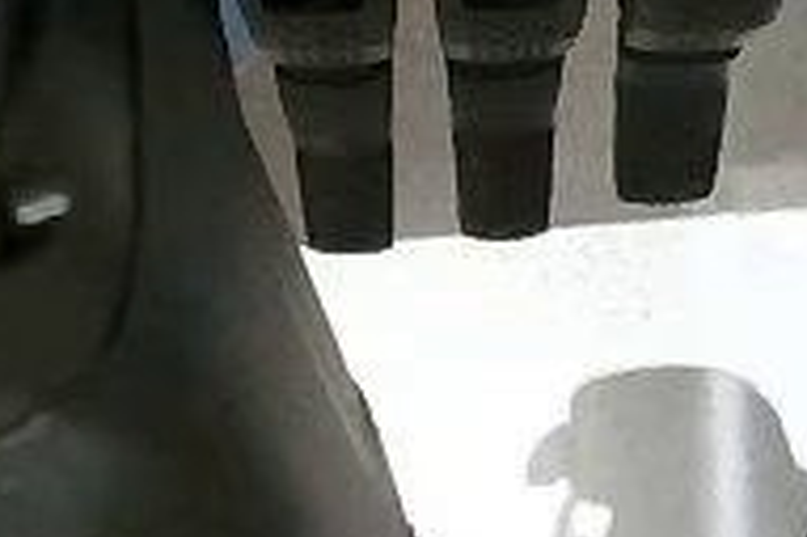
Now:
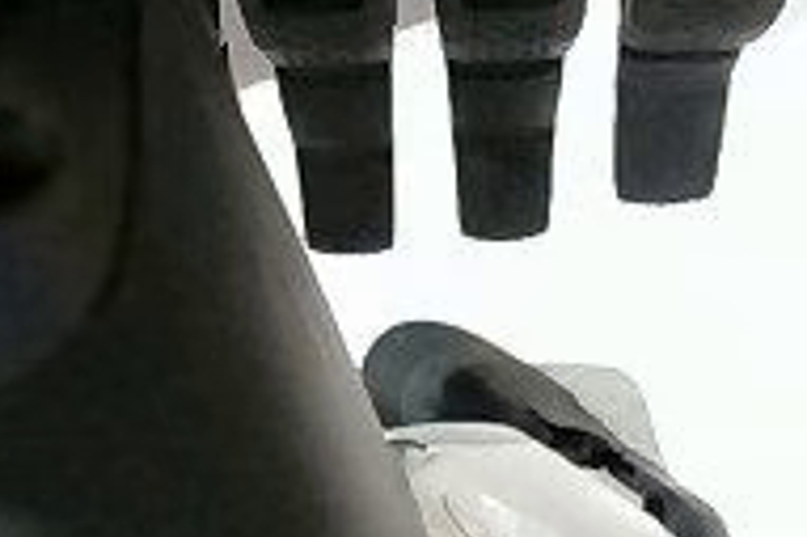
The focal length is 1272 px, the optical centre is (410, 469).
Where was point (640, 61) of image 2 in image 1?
on the gripper
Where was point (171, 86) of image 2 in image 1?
on the gripper
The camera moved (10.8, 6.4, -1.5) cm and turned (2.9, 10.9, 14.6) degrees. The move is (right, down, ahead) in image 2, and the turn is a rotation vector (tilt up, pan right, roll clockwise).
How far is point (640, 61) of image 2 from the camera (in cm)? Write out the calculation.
Match in image 1: it moves with the camera, so can't triangulate
Depth: about 15.1 cm
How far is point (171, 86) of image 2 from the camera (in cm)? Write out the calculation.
Match in image 1: it moves with the camera, so can't triangulate
Depth: about 6.0 cm
